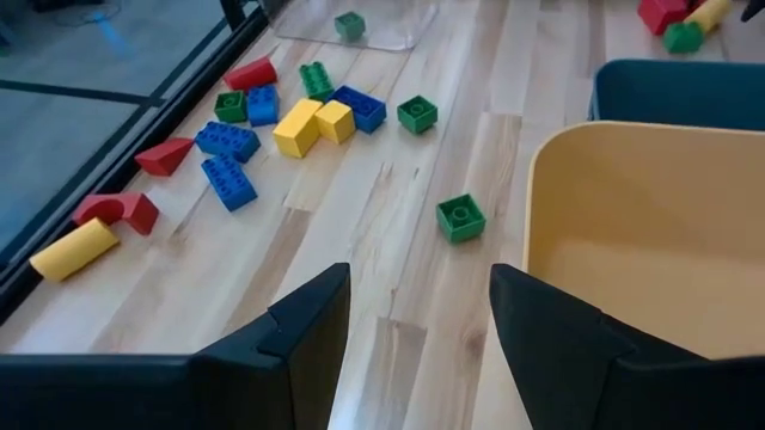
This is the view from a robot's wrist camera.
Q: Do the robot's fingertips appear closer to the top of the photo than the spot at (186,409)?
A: Yes.
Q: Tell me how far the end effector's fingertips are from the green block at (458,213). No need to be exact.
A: The gap is 232mm.
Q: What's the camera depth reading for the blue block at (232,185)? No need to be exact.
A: 378mm or so.
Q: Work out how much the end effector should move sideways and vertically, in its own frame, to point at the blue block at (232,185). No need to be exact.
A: The alignment correction needed for the blue block at (232,185) in the end effector's frame is 161mm left and 43mm down.
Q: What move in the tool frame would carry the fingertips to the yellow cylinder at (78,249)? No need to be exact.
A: The TCP reaches the yellow cylinder at (78,249) after a tool-frame translation of 289mm left, 89mm down and 218mm forward.
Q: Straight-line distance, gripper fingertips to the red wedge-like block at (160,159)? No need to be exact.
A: That's about 399mm.
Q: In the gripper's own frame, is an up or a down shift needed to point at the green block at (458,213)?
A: For pointing at the green block at (458,213), the required vertical shift in the gripper's own frame is down.
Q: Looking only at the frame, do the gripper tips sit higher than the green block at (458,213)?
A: No.
